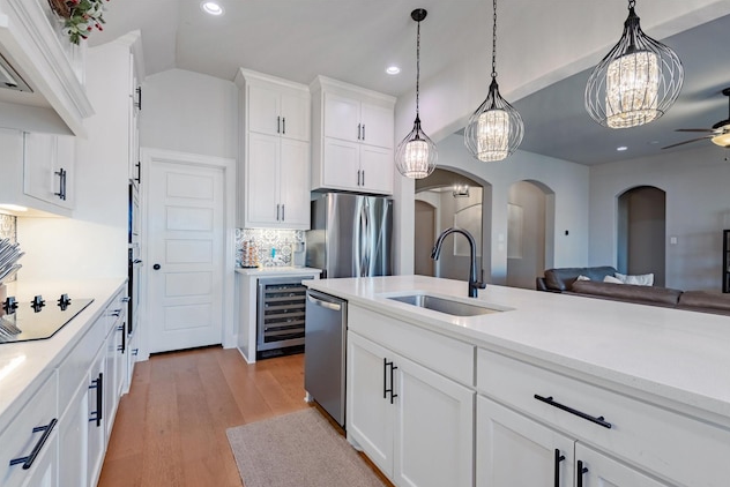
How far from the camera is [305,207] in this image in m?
4.18

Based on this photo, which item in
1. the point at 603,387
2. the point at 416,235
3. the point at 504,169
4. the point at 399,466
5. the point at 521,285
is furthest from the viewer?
the point at 416,235

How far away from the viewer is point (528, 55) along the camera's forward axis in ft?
9.30

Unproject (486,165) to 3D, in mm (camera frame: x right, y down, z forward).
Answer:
(2026, -1297, 5822)

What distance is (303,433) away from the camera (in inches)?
88.4

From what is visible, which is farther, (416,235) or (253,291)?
(416,235)

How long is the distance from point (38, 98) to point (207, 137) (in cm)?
275

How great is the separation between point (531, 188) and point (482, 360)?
7777mm

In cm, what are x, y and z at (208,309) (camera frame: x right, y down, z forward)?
(-180, 76, 401)

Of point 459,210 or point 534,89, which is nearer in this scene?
point 534,89

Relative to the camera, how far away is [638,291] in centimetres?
332

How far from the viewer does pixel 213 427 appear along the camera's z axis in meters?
2.33

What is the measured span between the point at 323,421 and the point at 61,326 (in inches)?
66.6

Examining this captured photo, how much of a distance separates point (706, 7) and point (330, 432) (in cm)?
323

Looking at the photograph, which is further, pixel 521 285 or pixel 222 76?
pixel 521 285

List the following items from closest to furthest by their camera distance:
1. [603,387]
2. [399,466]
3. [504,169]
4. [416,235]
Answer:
[603,387], [399,466], [504,169], [416,235]

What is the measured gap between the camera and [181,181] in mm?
3868

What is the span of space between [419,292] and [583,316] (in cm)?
95

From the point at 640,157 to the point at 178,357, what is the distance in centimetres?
862

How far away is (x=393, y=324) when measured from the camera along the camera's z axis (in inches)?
66.0

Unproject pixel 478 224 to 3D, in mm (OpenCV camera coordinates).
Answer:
(2782, -468, 8563)

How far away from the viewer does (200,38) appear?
3206 mm

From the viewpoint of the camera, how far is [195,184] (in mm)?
3942
